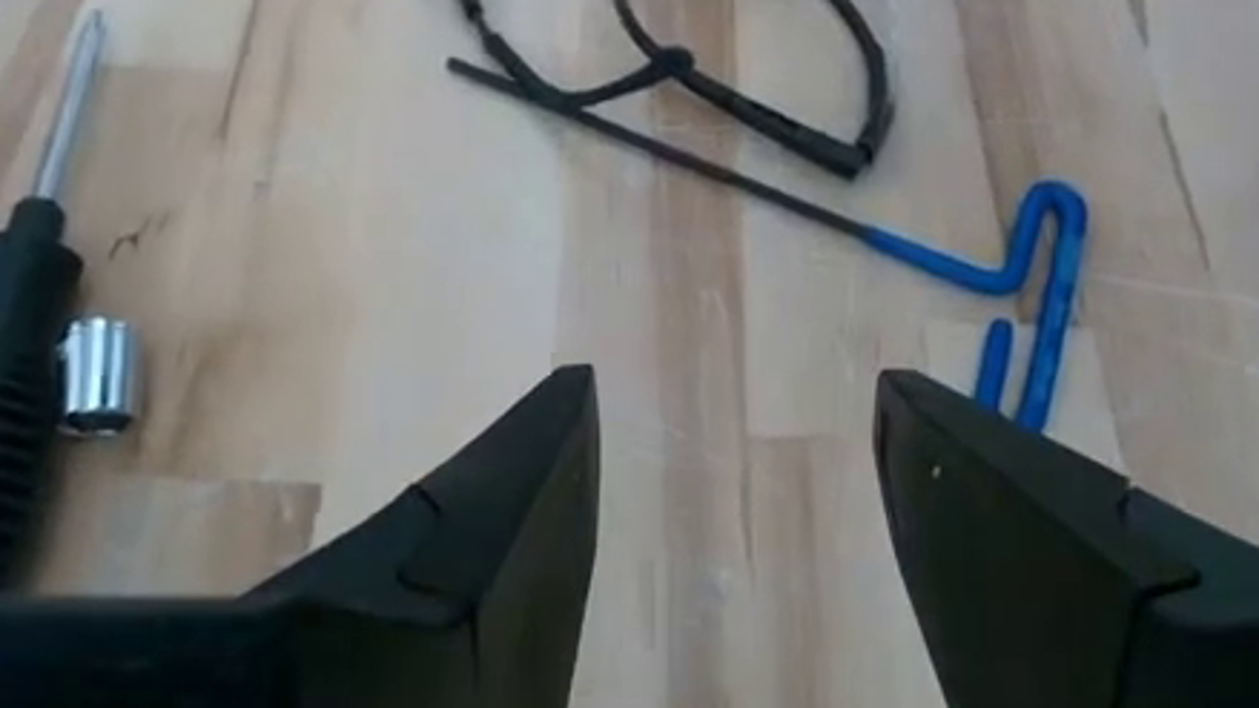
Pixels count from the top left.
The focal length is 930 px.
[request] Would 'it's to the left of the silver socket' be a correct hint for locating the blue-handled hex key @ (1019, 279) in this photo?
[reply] no
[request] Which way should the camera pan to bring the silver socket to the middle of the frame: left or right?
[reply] left
